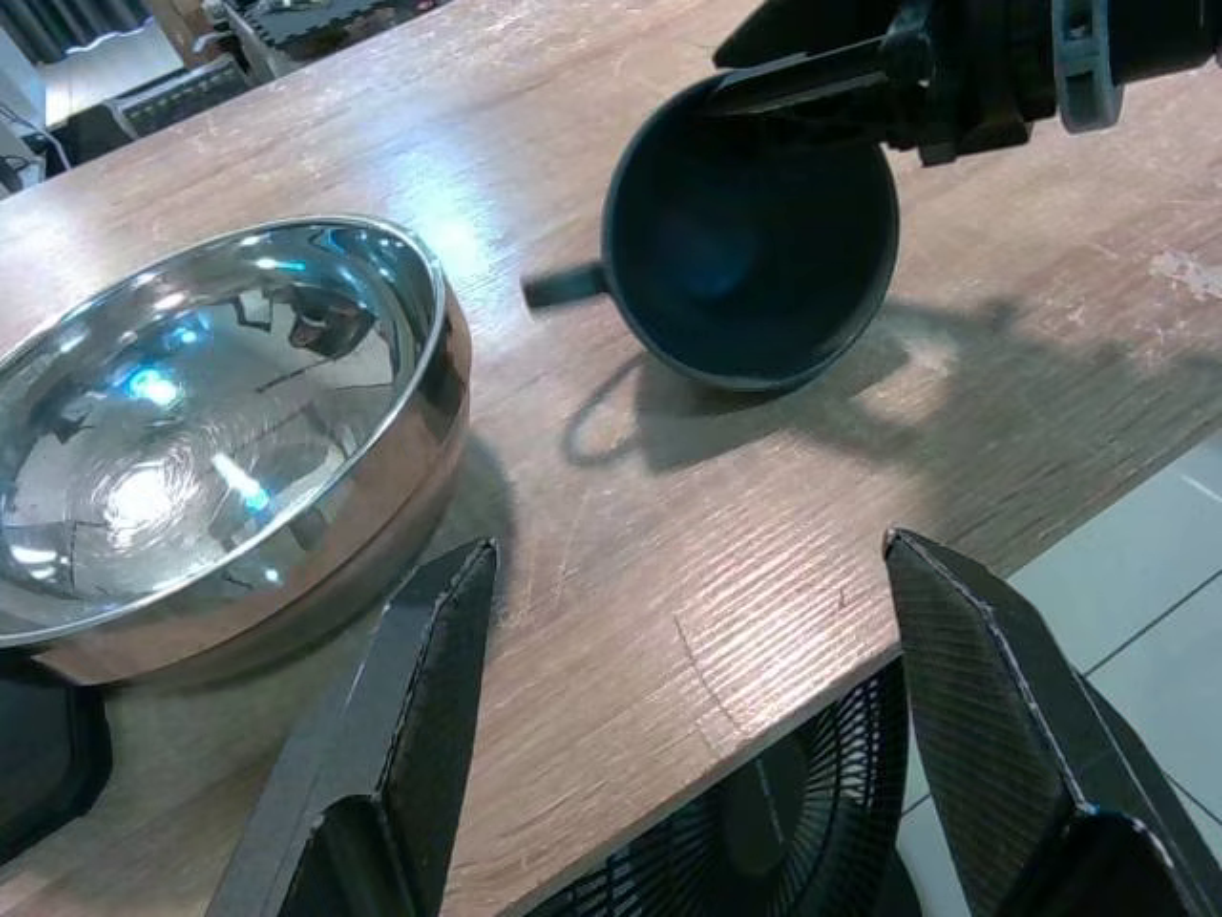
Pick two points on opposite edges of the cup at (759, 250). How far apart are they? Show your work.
Actual span ~ 9.5 cm
Endpoints: (612, 186), (880, 304)
Span in the image = sqrt((880 - 612)**2 + (304 - 186)**2) = 293 px
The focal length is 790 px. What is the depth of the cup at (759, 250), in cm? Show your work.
Distance from the camera = focal length * actual span / span in the image = 790 * 9.5 / 293 = 25.6 cm
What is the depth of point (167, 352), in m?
0.278
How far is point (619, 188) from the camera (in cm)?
24.2
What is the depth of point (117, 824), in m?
0.219
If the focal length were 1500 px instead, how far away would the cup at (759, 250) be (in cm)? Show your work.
Distance from the camera = focal length * actual span / span in the image = 1500 * 9.5 / 293 = 48.6 cm
